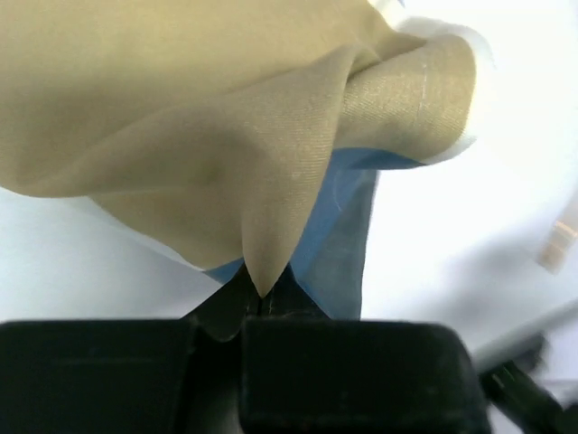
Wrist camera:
> Estimate depth: the spot at pixel (213, 227).
7 inches
> How far into the scene is the spot at pixel (256, 260), counting from the camera?
4 inches
> Could you check if the spot at pixel (153, 282) is closer to the camera than 14 inches? (yes/no)
Yes
> Depth check: which is nearer the camera, the spot at pixel (528, 159) or the spot at pixel (44, 332)?
The spot at pixel (44, 332)
> Check which of the spot at pixel (526, 240) and the spot at pixel (290, 284) is farther from the camera.
The spot at pixel (526, 240)
